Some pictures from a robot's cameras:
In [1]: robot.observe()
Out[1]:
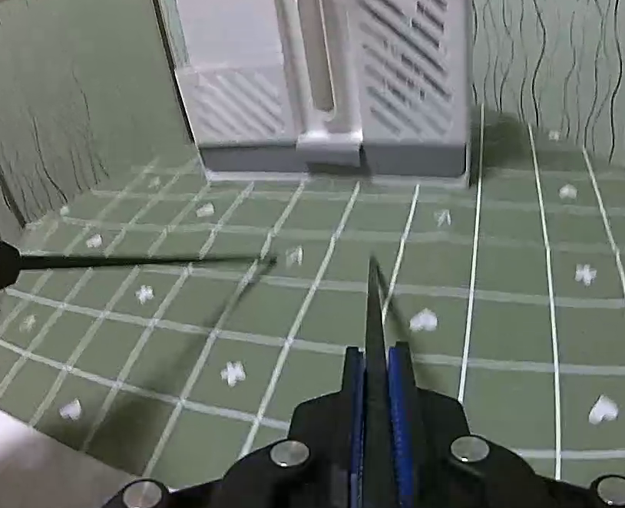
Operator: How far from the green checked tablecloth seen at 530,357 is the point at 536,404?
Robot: About 0.029 metres
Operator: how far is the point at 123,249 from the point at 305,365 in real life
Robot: About 0.209 metres
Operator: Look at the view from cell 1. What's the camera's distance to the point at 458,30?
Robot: About 0.277 metres
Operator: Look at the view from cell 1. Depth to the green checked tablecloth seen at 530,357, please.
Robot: About 0.222 metres
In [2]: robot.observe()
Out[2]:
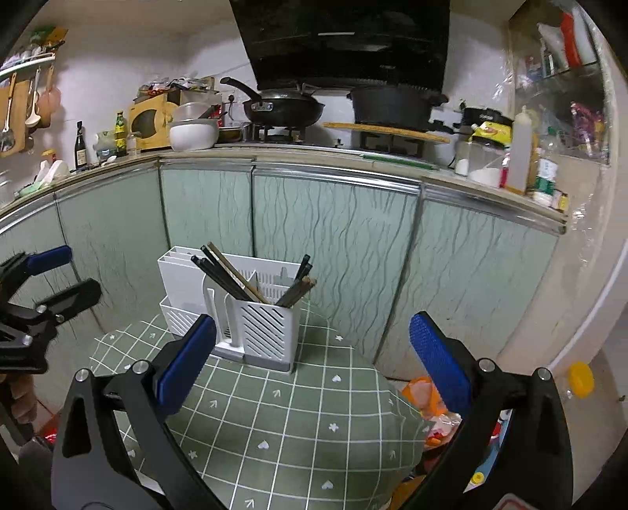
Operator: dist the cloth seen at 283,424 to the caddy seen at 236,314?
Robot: About 0.187 metres
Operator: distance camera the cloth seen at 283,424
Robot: About 0.295 metres
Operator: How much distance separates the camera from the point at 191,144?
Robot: About 0.688 metres
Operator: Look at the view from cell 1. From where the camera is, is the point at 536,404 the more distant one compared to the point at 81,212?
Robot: No
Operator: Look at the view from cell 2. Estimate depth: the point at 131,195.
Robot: About 0.678 metres
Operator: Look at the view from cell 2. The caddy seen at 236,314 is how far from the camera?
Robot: About 0.337 metres
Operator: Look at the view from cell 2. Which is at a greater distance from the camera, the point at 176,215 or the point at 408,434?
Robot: The point at 176,215
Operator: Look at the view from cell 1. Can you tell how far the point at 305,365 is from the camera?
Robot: About 0.248 metres
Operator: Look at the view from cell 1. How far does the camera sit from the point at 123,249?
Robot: About 0.374 metres
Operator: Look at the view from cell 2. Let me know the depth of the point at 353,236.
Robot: About 0.613 metres
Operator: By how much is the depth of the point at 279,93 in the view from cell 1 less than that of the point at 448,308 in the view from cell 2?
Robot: 0.222 metres
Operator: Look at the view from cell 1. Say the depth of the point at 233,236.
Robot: About 0.356 metres
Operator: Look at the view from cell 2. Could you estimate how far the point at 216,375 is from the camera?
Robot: About 0.361 metres
